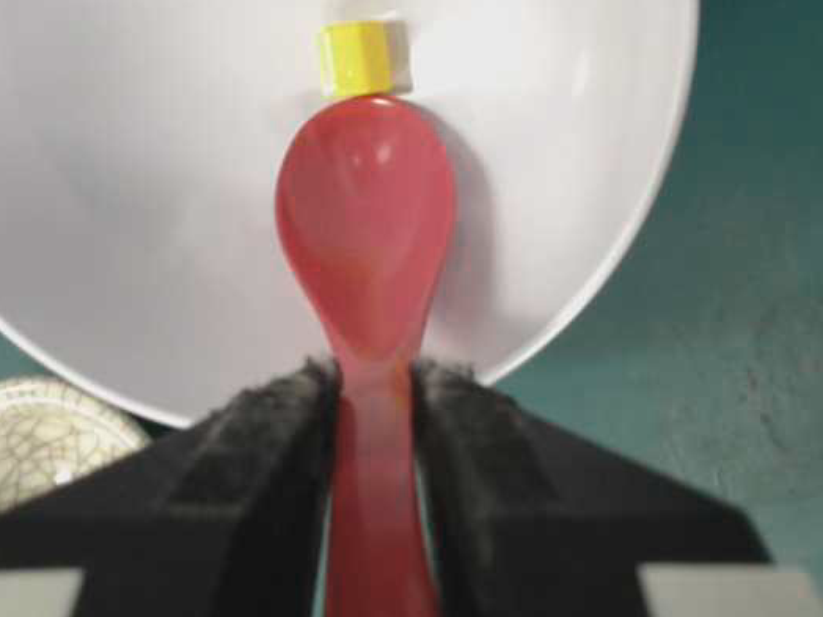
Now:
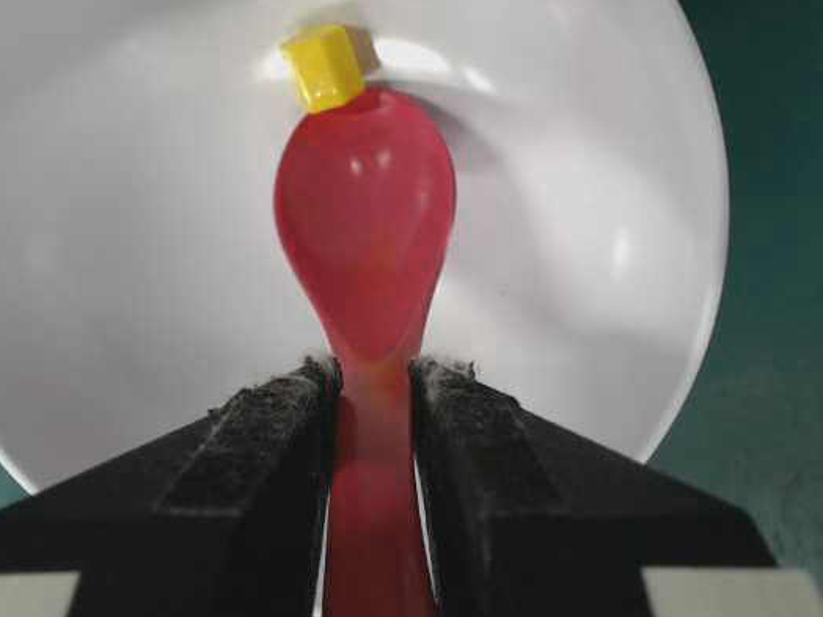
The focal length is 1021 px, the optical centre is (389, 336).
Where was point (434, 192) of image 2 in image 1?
moved
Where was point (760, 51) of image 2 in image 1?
out of view
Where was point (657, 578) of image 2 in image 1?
on the gripper
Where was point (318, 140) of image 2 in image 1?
moved
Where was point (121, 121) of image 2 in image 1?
out of view
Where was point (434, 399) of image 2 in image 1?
on the gripper
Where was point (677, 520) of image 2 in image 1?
on the gripper
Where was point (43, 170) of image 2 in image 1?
out of view
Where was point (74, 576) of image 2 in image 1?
on the gripper
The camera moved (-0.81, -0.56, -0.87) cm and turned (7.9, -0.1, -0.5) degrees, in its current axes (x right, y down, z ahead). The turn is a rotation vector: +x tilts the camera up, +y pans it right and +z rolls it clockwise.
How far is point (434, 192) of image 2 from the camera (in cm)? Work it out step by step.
In image 1: it moved, so can't triangulate
Depth by eye ≈ 18.4 cm
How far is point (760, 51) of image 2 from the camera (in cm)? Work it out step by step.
In image 1: out of view, so can't triangulate
Depth by eye ≈ 21.5 cm
